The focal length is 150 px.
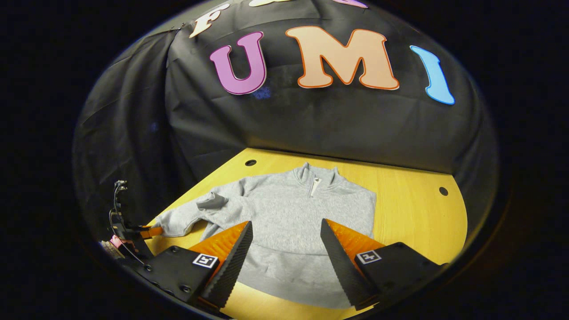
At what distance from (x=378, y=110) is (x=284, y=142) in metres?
0.40

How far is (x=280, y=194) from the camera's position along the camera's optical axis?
43.0 cm

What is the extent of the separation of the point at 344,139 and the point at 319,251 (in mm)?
413

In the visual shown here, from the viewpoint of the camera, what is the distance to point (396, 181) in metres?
0.37

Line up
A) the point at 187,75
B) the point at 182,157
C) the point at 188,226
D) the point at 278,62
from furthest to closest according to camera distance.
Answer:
the point at 182,157, the point at 187,75, the point at 278,62, the point at 188,226

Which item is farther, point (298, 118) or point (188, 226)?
point (298, 118)

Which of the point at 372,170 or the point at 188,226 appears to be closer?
the point at 188,226

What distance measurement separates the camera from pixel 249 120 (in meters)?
0.59

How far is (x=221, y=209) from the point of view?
363mm

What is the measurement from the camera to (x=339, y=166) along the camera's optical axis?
493 millimetres

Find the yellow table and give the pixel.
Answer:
[413, 209]

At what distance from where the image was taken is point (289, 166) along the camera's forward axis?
1.795ft

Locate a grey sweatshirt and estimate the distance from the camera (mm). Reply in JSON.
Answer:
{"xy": [289, 213], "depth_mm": 347}

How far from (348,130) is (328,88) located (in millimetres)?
176

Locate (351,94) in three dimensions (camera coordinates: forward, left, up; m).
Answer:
(0.377, -0.217, 0.259)

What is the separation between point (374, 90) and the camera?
336mm

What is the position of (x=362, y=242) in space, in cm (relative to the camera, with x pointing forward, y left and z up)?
(8.5, -6.2, -7.2)

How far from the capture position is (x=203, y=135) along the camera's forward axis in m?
0.65

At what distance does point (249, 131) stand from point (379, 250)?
65.2cm
